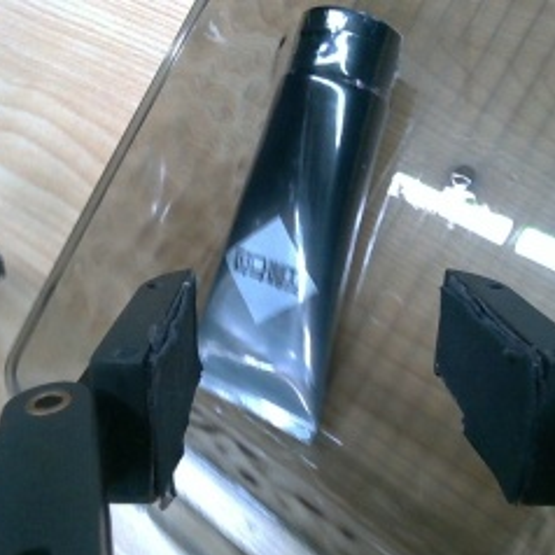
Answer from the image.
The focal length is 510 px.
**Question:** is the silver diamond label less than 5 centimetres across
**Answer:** Yes

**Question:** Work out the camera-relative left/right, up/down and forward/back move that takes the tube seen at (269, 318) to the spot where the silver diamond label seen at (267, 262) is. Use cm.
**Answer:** Left 0.1 centimetres; up 1.9 centimetres; back 0.1 centimetres

